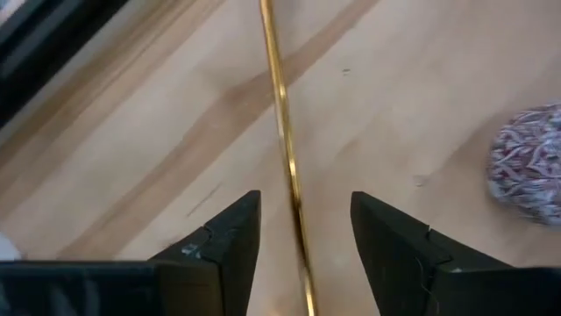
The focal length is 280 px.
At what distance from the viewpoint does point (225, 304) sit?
0.063 m

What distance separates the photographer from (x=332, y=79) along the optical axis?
0.152 meters

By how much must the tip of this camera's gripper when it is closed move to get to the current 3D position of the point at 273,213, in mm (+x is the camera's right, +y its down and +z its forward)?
(-15, 9, 44)

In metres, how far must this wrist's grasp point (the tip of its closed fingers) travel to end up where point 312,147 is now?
0.051

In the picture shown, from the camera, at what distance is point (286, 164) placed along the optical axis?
15.3 cm

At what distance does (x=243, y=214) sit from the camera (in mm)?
83

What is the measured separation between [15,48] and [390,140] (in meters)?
0.199

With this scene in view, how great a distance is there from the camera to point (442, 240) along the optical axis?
6.8 centimetres

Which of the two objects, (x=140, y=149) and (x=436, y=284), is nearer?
(x=436, y=284)

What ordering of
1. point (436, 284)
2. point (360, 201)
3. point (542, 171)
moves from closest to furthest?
point (436, 284), point (360, 201), point (542, 171)

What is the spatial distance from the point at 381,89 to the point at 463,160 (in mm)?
58

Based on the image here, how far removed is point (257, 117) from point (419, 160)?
3.54 inches

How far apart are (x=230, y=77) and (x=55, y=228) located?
12.8 centimetres

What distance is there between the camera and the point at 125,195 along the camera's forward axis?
0.508 ft

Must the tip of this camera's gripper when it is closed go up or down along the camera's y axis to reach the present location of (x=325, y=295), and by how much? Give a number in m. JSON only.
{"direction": "down", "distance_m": 0.054}

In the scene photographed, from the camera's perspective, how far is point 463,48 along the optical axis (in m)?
0.150

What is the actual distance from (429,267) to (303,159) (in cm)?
9.8

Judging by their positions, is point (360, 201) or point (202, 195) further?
point (202, 195)

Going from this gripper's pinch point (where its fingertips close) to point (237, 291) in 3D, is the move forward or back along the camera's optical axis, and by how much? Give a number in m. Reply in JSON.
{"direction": "back", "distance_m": 0.036}

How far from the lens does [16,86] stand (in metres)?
0.149

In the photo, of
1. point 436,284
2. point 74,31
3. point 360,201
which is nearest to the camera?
point 436,284

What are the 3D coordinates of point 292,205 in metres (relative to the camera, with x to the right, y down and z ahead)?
(0.005, 0.024, 0.153)

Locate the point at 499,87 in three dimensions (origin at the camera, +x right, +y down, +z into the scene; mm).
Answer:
(116, -39, 150)

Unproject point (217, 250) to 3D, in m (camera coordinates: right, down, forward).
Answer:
(-0.015, 0.020, 0.064)

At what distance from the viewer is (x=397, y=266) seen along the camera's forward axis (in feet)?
0.238

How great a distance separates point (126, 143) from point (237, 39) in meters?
0.083

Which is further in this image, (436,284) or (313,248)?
(313,248)
